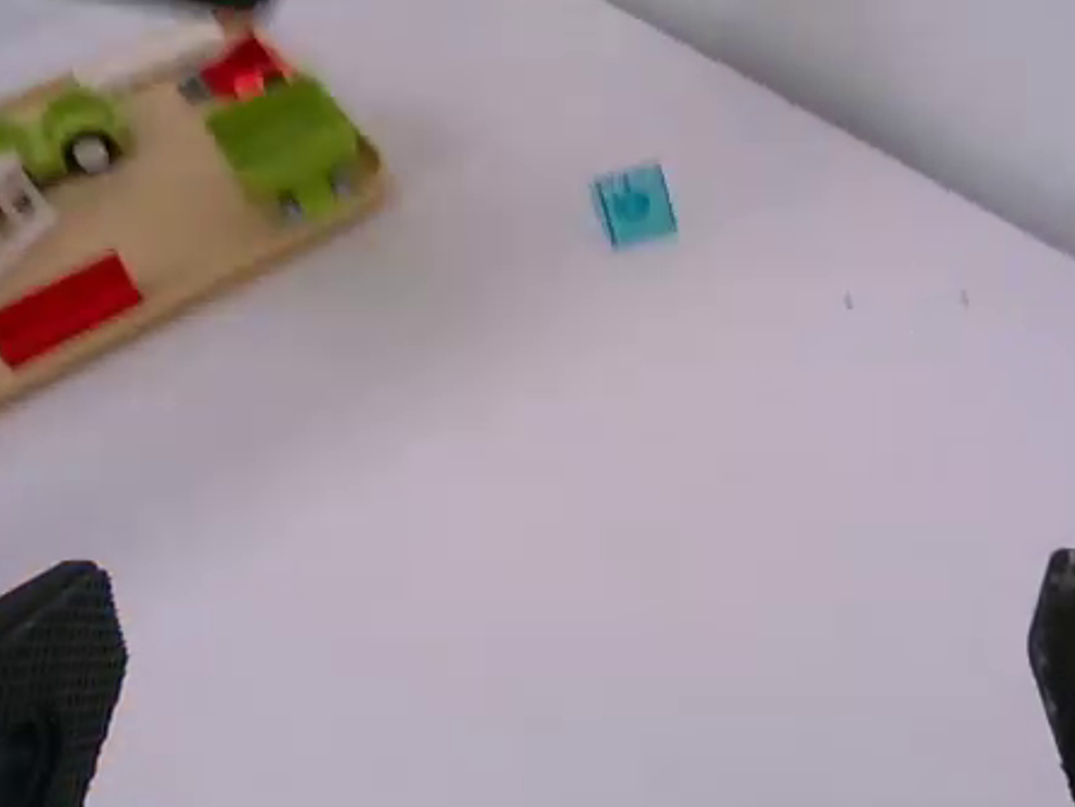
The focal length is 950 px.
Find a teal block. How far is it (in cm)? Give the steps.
Pixel: (636, 206)
Edge pixels: (596, 216), (669, 198)
Apparent span = √((669 − 596)² + (216 − 198)²) = 75 px
Physical span ≈ 3.5 cm
Depth = focal length × physical span ÷ apparent span = 950 × 3.5 ÷ 75 = 44.3 cm
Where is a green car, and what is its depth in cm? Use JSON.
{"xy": [44, 138], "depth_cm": 54.0}
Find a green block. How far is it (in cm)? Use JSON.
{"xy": [288, 143], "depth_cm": 48.4}
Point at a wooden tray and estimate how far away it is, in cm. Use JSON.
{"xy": [189, 228], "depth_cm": 50.2}
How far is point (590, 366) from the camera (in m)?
0.401
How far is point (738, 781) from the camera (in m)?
0.278
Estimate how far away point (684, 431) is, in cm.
37.0
